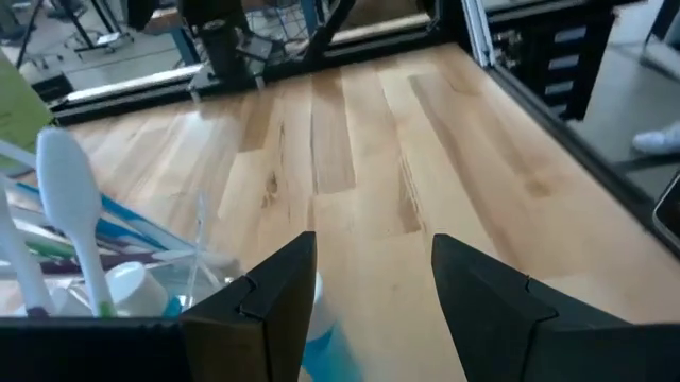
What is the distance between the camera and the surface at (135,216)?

Roughly 20.4 centimetres

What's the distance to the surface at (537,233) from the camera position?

Roughly 24.4 centimetres

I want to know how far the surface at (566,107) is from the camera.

Roughly 59.3 centimetres

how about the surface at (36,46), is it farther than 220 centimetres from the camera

Yep

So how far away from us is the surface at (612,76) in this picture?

Roughly 189.7 centimetres

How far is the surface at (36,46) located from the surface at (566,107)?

Roughly 467.1 centimetres

